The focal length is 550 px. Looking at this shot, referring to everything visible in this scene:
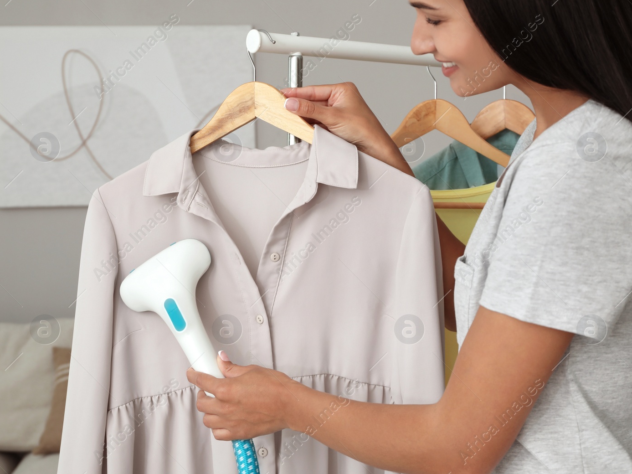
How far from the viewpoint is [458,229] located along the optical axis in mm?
1266

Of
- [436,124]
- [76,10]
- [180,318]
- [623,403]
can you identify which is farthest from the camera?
[76,10]

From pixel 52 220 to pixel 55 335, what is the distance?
50 cm

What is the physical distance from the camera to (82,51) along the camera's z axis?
2.25m

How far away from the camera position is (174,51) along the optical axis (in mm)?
2263

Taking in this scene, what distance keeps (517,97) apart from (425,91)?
0.40m

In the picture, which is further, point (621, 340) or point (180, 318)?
point (180, 318)

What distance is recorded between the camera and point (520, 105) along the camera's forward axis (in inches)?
50.9

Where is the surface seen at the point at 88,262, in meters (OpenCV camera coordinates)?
(-0.33, 0.04, 0.80)

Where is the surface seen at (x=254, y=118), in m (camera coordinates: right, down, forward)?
(-0.09, -0.18, 0.83)

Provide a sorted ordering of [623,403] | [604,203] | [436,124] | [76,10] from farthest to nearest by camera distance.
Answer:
[76,10]
[436,124]
[623,403]
[604,203]

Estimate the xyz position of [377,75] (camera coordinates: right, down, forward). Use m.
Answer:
(0.27, -0.69, 2.35)

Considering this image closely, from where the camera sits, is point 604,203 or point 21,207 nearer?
point 604,203

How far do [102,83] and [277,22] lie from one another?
767 mm

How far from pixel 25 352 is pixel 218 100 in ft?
4.11

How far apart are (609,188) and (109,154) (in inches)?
84.1

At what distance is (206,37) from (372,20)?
70 centimetres

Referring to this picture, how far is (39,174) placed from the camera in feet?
7.58

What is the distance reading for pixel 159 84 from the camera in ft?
7.47

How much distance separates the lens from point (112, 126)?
2.29 m

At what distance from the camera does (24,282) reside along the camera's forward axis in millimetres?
2355

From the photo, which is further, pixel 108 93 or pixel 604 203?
pixel 108 93

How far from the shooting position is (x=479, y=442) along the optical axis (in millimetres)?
595
